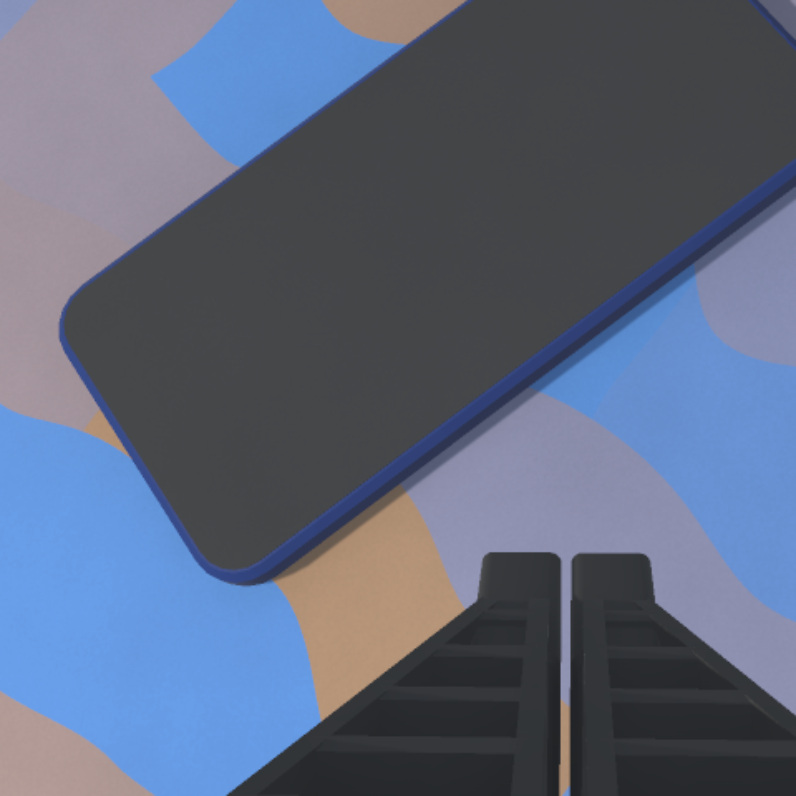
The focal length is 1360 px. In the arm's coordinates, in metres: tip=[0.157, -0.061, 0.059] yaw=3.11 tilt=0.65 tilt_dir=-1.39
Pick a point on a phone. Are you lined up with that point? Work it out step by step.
Phone: at (433, 254)
Going straight down, the gripper lands at: (677, 718)
Gap right in the image: about -0.044 m
Gap up in the image: about 0.084 m
Image right, in the arm's axes = (cos(yaw), sin(yaw)) = (cos(3.11), sin(3.11)) = (-1.000, 0.032)
Image up, in the arm's axes = (-sin(yaw), cos(yaw)) = (-0.032, -1.000)
Move = gap right * image right + gap up * image up = -0.044 * (-1.000, 0.032) + 0.084 * (-0.032, -1.000) = (0.041, -0.085) m
New position = tip + move = (0.157, -0.061) + (0.041, -0.085) = (0.198, -0.146) m
Distance to move = sqrt(0.041^2 + (-0.085)^2) = 0.094 m
Lined up (within 0.02 m)? 0.094 >= 0.02, so no
